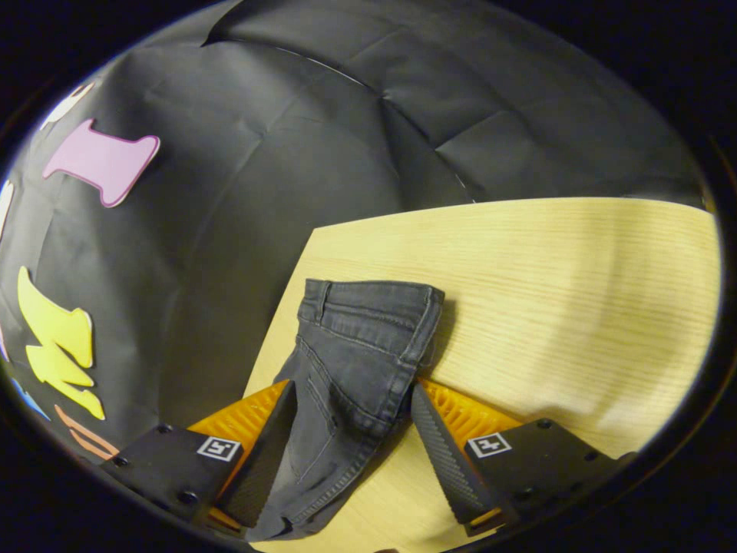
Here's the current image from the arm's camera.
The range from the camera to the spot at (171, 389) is thirty-one centimetres.
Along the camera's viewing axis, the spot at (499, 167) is fifty-six centimetres out.
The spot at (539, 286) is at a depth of eleven centimetres.
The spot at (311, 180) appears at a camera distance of forty-six centimetres.
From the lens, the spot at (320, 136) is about forty-four centimetres away.
